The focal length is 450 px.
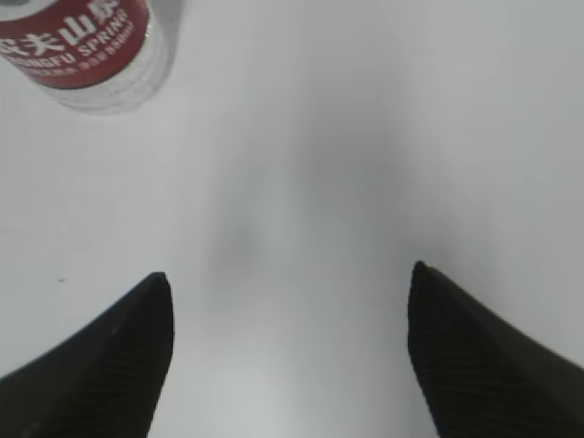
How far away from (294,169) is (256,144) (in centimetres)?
2.3

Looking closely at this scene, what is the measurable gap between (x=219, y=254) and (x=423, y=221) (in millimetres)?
106

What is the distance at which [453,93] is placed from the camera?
0.772 feet

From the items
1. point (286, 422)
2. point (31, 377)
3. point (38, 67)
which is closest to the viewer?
point (31, 377)

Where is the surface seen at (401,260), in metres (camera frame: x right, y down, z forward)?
(0.055, 0.030, 0.228)

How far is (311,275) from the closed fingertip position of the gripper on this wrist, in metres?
0.107

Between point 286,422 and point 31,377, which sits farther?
point 286,422

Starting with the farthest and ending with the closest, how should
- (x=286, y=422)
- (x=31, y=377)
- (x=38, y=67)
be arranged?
1. (x=286, y=422)
2. (x=38, y=67)
3. (x=31, y=377)

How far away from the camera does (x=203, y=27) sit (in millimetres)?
239

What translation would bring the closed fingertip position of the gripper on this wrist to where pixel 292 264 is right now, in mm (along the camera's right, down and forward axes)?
(0, 6, 106)

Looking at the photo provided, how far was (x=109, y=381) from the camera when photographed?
0.272 ft

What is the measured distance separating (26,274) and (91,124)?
0.082 metres

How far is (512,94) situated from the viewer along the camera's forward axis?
23.5cm

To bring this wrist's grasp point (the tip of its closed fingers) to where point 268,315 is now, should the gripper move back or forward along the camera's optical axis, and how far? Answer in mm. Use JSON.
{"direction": "forward", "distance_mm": 104}

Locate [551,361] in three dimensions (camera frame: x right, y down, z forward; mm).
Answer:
(43, 27, 75)

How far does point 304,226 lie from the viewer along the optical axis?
0.229 meters

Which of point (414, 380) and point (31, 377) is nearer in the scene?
point (31, 377)

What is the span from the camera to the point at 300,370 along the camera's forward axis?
22.3 centimetres

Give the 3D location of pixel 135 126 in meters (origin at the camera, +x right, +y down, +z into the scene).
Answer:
(-0.082, -0.040, 0.233)

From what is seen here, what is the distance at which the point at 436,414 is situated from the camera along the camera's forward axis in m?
0.103

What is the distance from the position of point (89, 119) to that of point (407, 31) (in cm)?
17.3

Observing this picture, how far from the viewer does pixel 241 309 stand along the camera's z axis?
225 millimetres

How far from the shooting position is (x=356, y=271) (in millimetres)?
227

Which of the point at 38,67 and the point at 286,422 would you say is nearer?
the point at 38,67

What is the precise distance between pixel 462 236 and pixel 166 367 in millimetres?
166

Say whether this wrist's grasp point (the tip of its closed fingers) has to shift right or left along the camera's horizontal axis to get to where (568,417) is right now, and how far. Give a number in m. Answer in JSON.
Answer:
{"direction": "right", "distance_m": 0.037}
